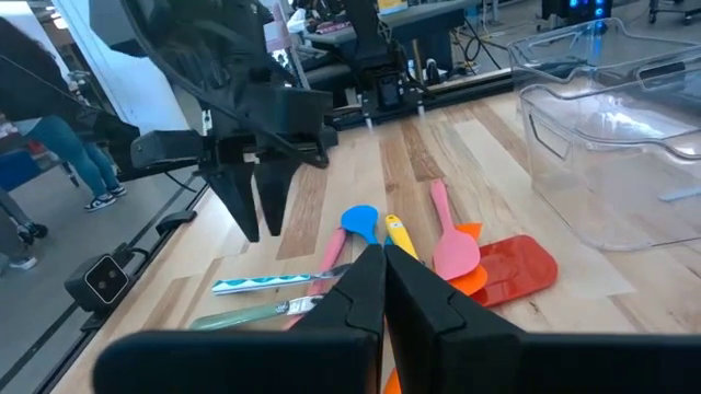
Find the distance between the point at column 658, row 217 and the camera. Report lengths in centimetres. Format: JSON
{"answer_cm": 29.5}

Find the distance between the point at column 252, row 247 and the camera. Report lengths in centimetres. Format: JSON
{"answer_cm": 44.0}

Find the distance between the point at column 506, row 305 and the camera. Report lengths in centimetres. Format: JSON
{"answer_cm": 27.8}

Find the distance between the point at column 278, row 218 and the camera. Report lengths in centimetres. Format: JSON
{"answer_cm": 33.2}

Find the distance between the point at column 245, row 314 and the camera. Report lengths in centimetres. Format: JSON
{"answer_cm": 32.9}

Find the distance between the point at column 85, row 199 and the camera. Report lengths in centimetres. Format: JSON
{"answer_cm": 322.9}

